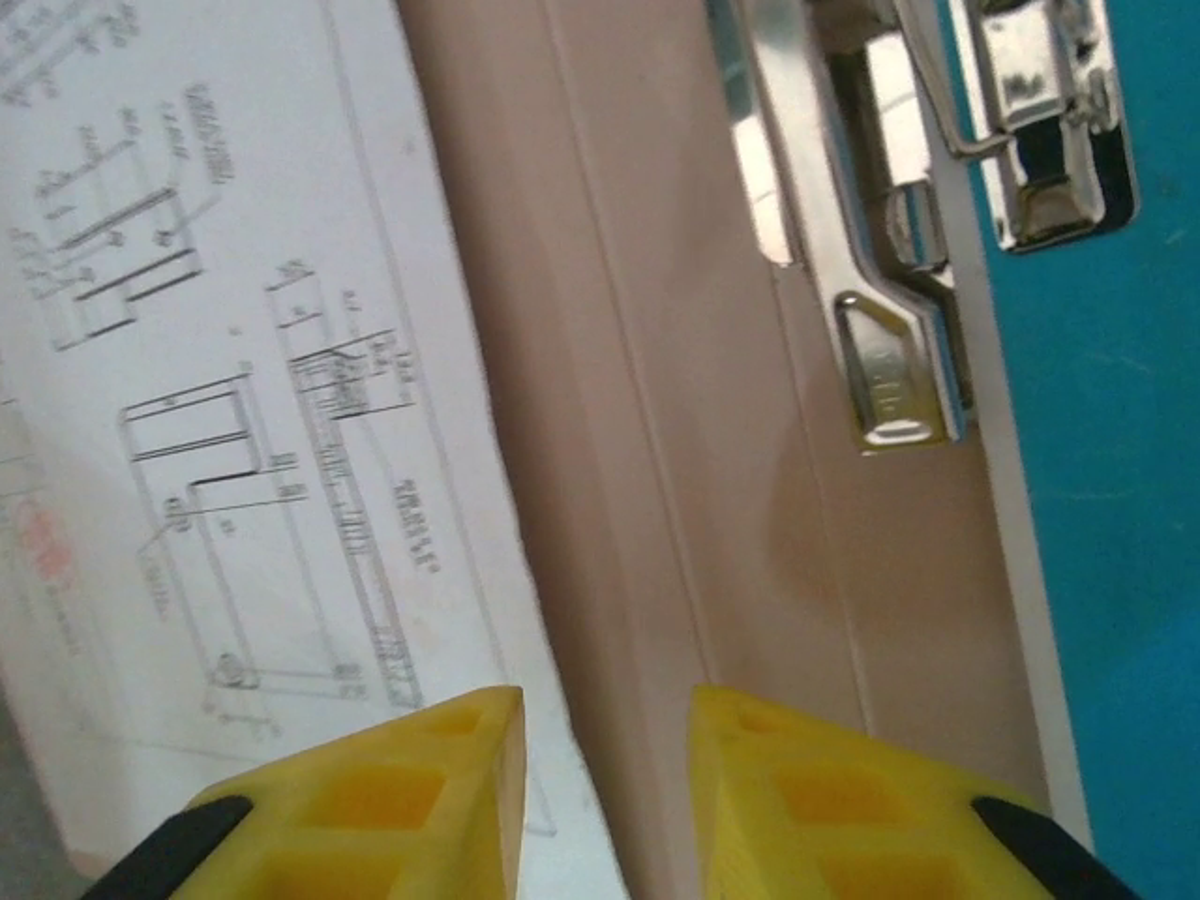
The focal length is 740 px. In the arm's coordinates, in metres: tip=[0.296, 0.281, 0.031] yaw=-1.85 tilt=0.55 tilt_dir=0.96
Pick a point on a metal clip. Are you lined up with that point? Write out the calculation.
Metal clip: at (882, 357)
Where the gripper would land: (658, 666)
Gap right in the picture ≈ 0.027 m
Gap up in the picture ≈ 0.047 m
Picture right, in the arm's axes = (cos(yaw), sin(yaw)) = (cos(-1.85), sin(-1.85)) = (-0.276, -0.961)
Picture up, in the arm's axes = (-sin(yaw), cos(yaw)) = (0.961, -0.276)
Move = gap right × picture right + gap up × picture up = 0.027 × (-0.276, -0.961) + 0.047 × (0.961, -0.276) = (0.038, -0.039) m
New position = tip + move = (0.296, 0.281) + (0.038, -0.039) = (0.334, 0.242) m
Length of the move = √(0.038² + (-0.039)²) = 0.054 m
Lined up (within 0.02 m)? 0.054 ≥ 0.02, so no
